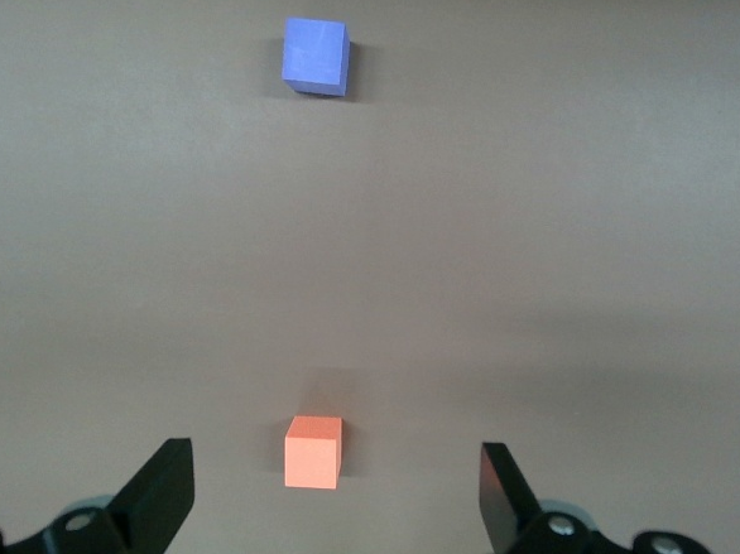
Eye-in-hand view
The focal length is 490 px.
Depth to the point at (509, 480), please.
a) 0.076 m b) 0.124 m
b
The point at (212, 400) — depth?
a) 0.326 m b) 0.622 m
b
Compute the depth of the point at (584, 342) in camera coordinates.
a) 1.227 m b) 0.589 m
b
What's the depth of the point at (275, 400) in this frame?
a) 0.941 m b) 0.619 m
b
